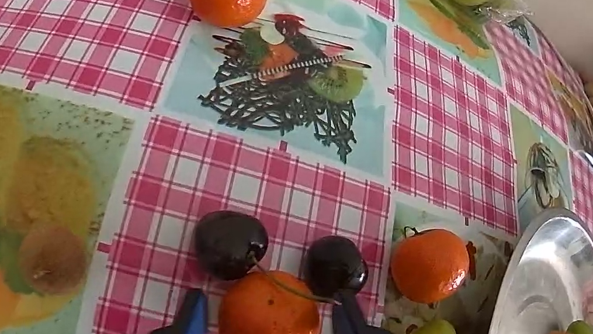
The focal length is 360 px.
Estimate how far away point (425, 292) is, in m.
0.143
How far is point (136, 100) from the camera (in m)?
0.147
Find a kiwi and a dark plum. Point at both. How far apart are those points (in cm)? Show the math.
Kiwi: pixel (337, 83), depth ≈ 18.5 cm
Dark plum: pixel (231, 241), depth ≈ 12.6 cm
Difference in the image plane ≈ 9.5 cm
Depth difference = 18.5 - 12.6 = 5.9 cm
Straight-line distance = √(difference in the image plane² + depth difference²) = √(9.5² + 5.9²) = 11.2 cm
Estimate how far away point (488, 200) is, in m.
0.208
